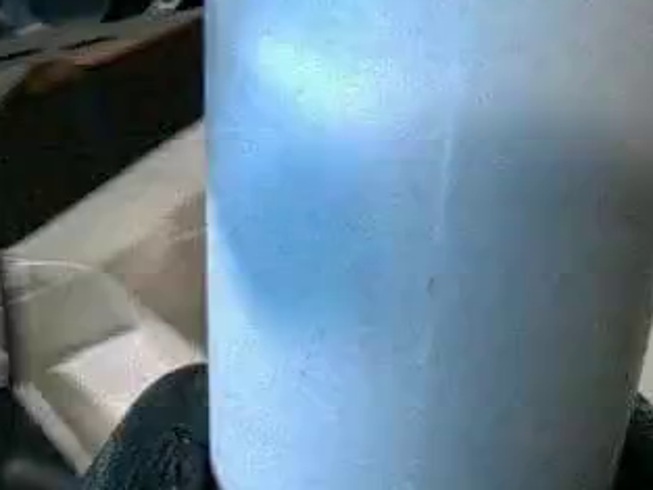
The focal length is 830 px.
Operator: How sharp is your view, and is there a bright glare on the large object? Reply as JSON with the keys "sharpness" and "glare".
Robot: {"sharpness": "blurry", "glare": true}
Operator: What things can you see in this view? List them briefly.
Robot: A large pale bluish object, dark gripper parts at the bottom, beige and dark brown surfaces behind
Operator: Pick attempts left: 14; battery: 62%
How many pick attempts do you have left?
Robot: 14 pick attempts
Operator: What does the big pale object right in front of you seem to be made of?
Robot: It looks like smooth plastic or metal, though the blur makes it hard to be sure.
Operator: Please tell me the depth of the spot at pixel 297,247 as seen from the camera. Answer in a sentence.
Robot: The spot at pixel 297,247 lies at roughly 2.5 in from the camera.
